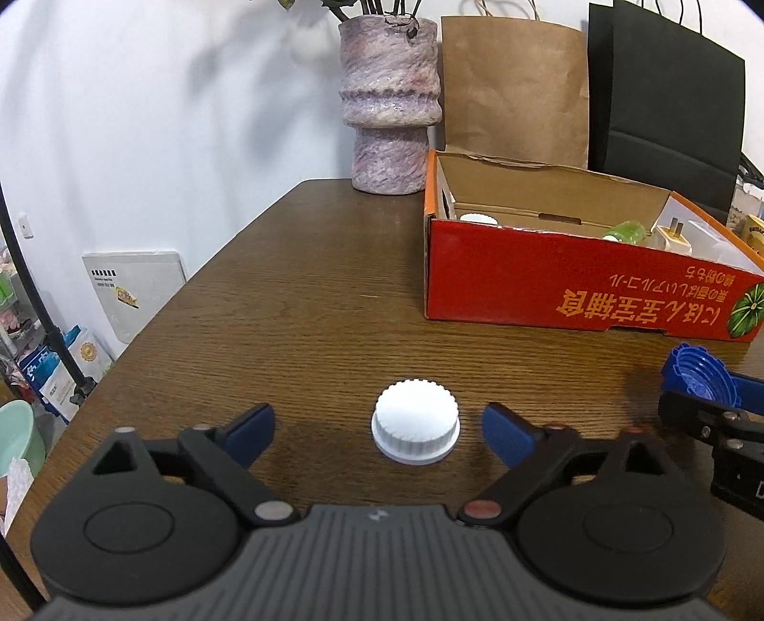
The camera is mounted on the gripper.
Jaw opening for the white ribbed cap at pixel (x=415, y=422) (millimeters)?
About 39 mm.
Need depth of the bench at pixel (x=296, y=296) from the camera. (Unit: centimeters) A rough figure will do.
26 cm, roughly.
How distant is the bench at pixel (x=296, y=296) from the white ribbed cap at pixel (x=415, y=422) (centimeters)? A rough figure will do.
Around 15 cm.
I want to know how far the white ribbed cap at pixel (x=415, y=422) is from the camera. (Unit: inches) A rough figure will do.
About 6 in from the camera.
